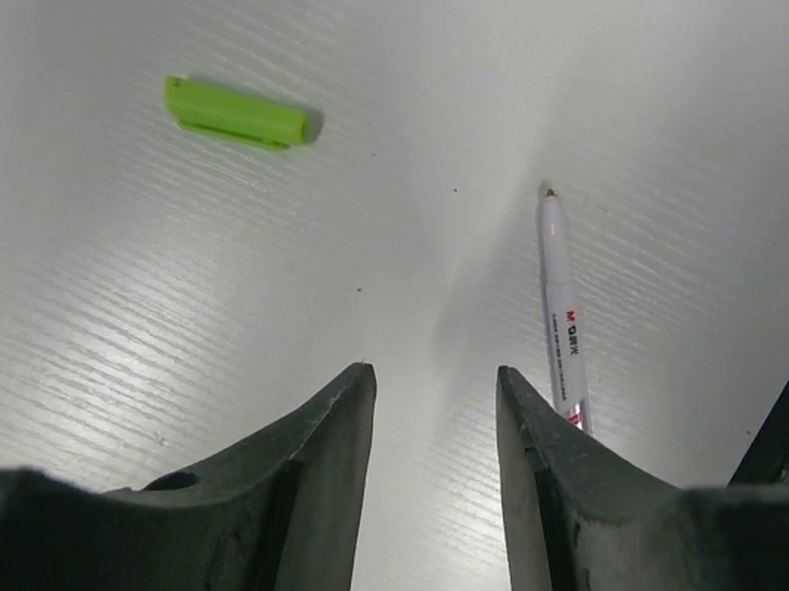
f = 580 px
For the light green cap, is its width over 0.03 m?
No.
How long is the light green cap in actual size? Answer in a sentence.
Along its longest axis, the light green cap measures 0.042 m.
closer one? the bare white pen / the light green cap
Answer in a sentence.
From the camera's viewpoint, the closer of the bare white pen and the light green cap is the light green cap.
